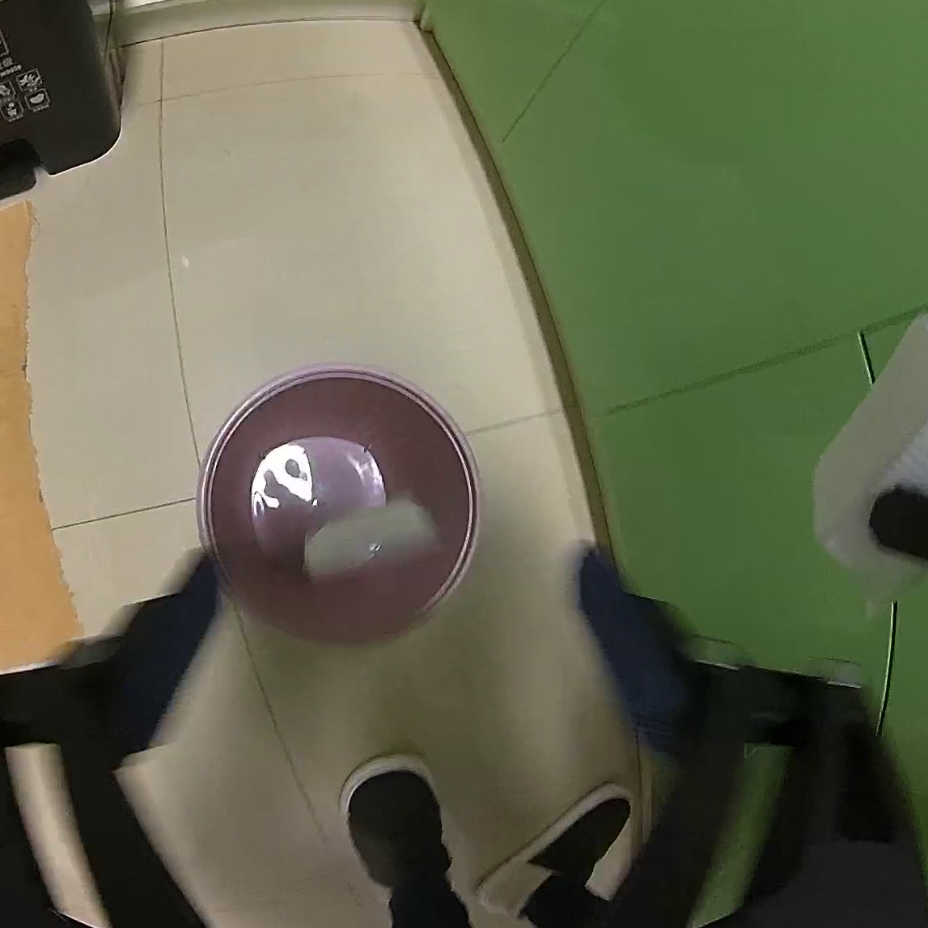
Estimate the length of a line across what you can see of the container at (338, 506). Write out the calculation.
Physical span ≈ 20.7 cm
Edge pixels: (198, 504), (477, 504)
Apparent span = 477 − 198 = 279 px
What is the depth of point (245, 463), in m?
0.422
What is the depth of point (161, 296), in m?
0.546
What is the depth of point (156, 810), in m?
0.435
